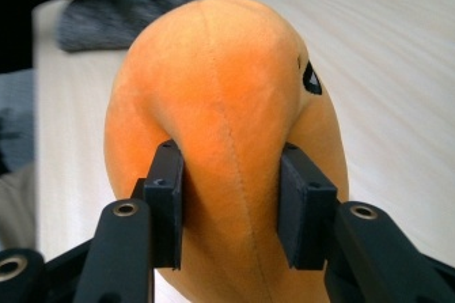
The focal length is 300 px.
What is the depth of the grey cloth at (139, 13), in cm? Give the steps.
Real size ≈ 16.1 cm
Endpoints: (58, 33), (187, 2)
Size in the image = √((187 - 58)² + (33 - 2)²) = 133 px
Depth = focal length · real size / size in the image = 300 · 16.1 / 133 = 36.3 cm
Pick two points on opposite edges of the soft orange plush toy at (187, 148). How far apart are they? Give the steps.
Real size ≈ 9.4 cm
Endpoints: (105, 148), (341, 148)
Size in the image = 341 - 105 = 236 px
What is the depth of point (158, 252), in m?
0.07
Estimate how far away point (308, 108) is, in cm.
9.8
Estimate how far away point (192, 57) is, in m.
0.09
